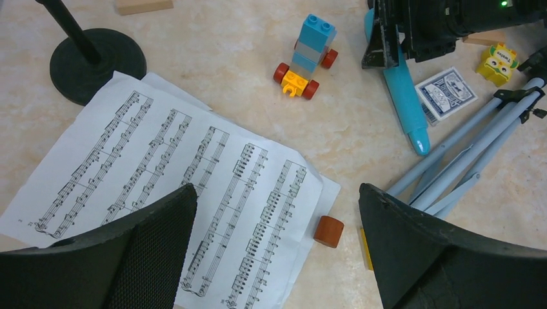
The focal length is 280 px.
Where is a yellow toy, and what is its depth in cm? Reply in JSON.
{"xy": [498, 64], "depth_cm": 45.5}
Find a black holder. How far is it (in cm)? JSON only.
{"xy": [97, 51], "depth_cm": 34.3}
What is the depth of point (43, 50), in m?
0.363
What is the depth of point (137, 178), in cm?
31.4
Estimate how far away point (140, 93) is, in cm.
34.2
